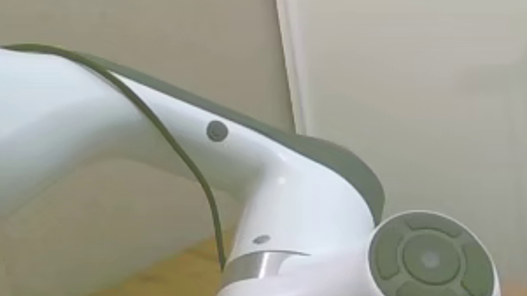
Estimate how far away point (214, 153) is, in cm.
44.8
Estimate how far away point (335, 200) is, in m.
0.449
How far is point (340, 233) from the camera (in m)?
0.437
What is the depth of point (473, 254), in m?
0.381
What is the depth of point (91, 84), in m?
0.392
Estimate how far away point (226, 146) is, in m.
0.447
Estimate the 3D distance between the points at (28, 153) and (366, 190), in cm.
21.8
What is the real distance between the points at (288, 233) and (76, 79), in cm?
15.4
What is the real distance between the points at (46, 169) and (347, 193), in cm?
18.7
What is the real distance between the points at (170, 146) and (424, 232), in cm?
17.3
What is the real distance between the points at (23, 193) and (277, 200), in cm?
15.4
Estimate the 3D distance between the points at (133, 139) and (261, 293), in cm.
12.6
